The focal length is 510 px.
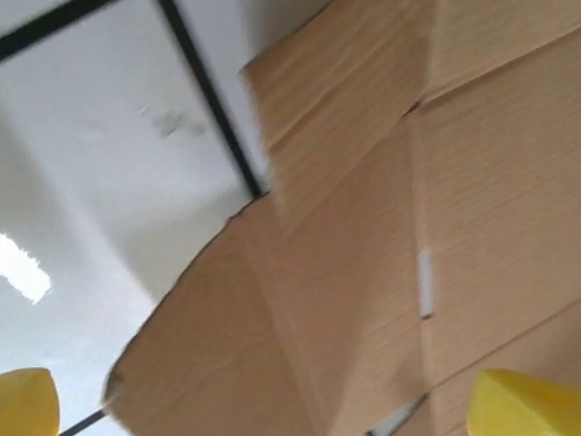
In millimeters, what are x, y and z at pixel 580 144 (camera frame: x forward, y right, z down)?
(179, 98, -25)

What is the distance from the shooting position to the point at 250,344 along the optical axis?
0.151 m

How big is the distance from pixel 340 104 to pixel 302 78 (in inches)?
0.56

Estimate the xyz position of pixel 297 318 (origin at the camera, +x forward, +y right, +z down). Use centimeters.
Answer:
(15.7, 0.2, 3.0)

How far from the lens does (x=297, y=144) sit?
0.360 feet

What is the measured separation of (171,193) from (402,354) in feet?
0.427

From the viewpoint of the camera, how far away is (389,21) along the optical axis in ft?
0.360

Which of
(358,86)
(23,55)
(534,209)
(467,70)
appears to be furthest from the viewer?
(534,209)

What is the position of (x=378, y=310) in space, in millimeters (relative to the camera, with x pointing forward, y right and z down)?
(179, 30, 32)

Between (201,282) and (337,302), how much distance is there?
0.054 metres

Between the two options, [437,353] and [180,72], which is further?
[437,353]

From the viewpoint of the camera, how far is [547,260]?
8.57 inches

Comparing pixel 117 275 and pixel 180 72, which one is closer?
pixel 180 72

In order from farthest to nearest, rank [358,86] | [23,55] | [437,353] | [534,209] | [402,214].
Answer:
[437,353] > [534,209] > [402,214] > [358,86] > [23,55]

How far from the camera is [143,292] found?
12.8 centimetres

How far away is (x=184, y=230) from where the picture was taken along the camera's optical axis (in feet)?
0.401

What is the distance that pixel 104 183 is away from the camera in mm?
105

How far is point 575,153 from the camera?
7.12 inches

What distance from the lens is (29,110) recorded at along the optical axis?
9.0cm

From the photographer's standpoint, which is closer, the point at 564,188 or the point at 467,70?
the point at 467,70

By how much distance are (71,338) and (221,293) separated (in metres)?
0.039

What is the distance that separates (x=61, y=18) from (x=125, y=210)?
0.043 meters

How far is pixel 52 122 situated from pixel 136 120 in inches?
0.63
